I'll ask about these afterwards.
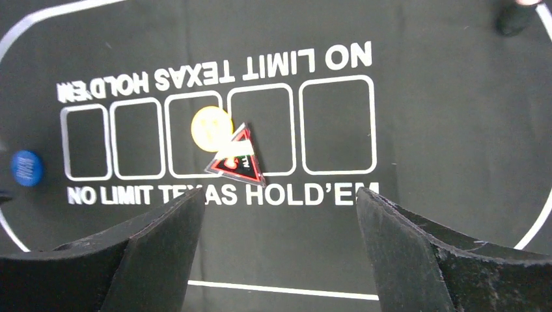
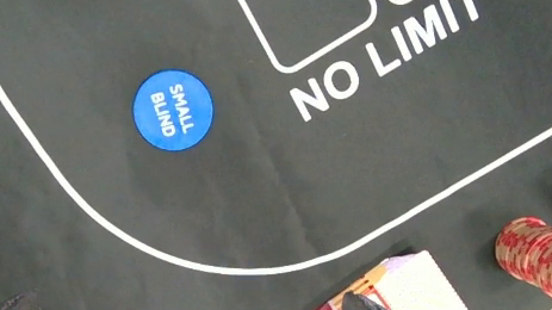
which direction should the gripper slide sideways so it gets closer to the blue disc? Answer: left
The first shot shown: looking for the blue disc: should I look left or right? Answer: left
